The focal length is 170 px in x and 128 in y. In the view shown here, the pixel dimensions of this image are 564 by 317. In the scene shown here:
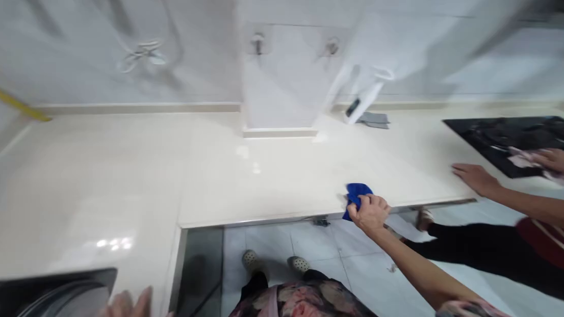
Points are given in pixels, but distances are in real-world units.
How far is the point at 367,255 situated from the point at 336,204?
1.08m

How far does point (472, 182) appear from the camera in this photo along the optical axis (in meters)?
0.65

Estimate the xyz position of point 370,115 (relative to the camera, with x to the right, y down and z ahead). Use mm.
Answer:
(406, -258, 810)

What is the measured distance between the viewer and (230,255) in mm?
1017

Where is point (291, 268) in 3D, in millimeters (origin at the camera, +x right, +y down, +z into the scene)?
(57, 911, 992)

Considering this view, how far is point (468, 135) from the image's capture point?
0.82m

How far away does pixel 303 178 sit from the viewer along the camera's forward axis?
0.59 metres

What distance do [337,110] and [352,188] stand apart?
493 millimetres

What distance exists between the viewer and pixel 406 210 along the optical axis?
4.643ft

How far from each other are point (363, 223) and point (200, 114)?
72.4 centimetres

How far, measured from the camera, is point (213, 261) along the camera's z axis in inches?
37.64

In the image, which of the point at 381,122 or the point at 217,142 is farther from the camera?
the point at 381,122

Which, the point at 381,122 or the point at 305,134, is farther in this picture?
the point at 381,122

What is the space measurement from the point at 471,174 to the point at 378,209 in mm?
492

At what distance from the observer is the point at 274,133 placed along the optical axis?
0.65m

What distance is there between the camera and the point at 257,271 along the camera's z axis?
3.052 feet

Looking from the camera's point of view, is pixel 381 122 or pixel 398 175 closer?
pixel 398 175

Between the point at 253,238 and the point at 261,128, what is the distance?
1.01 m

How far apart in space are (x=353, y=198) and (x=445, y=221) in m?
1.38

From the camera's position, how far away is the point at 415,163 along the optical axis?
72.4 cm

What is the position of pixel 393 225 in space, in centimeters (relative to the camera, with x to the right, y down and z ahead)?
(90.9, 72.3, 136.6)
